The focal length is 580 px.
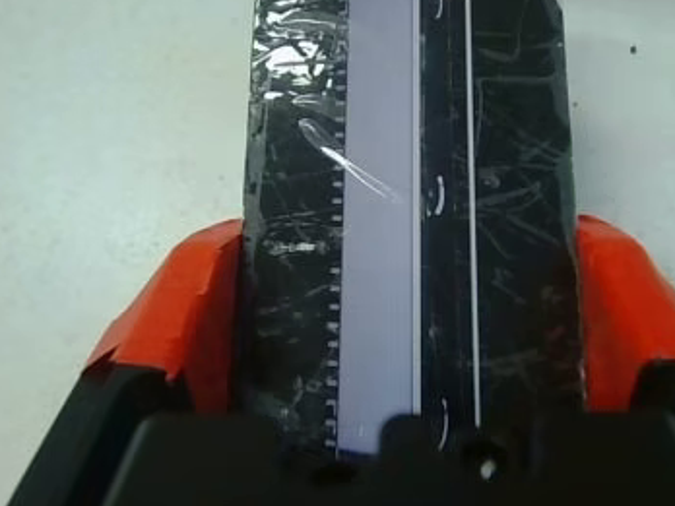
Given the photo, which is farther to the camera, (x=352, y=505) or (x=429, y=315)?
(x=429, y=315)

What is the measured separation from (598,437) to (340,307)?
0.185 ft

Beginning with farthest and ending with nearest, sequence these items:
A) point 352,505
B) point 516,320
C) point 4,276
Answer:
point 4,276 → point 516,320 → point 352,505

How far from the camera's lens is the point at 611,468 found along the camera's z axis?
51 mm

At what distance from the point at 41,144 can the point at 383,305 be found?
8.7 centimetres

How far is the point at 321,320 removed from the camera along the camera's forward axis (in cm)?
10.4

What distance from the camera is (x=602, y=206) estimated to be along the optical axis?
124 millimetres

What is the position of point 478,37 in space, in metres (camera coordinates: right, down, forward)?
(0.027, -0.042, 0.113)

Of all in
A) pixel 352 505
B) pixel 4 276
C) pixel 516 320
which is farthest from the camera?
pixel 4 276

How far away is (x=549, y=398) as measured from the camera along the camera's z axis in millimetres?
94

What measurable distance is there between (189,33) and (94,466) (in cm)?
11.1

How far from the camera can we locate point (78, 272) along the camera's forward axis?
4.89 inches

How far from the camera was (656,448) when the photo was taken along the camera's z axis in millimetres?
52

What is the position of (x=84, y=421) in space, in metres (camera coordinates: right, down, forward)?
(-0.031, 0.021, 0.074)

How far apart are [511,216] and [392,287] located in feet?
0.083

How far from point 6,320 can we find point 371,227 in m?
0.074

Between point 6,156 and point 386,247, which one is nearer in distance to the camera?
point 386,247

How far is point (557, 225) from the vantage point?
102 mm

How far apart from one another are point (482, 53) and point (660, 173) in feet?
0.169

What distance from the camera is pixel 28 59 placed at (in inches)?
5.80

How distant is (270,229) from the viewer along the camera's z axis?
0.110m

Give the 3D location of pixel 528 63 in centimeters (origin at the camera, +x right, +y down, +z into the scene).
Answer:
(3.7, -3.6, 11.1)

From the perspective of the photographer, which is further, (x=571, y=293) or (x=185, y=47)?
(x=185, y=47)
